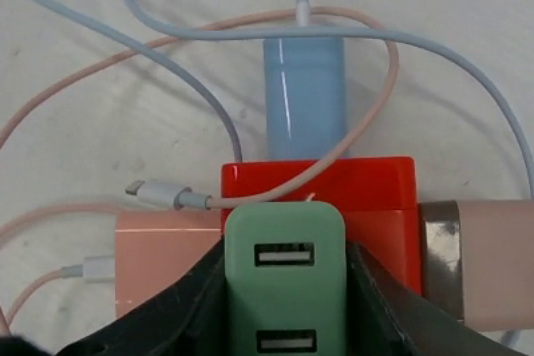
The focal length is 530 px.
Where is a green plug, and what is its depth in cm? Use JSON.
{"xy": [284, 248], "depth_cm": 11.1}
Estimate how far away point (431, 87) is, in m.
0.21
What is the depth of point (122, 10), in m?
0.22
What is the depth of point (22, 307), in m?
0.22
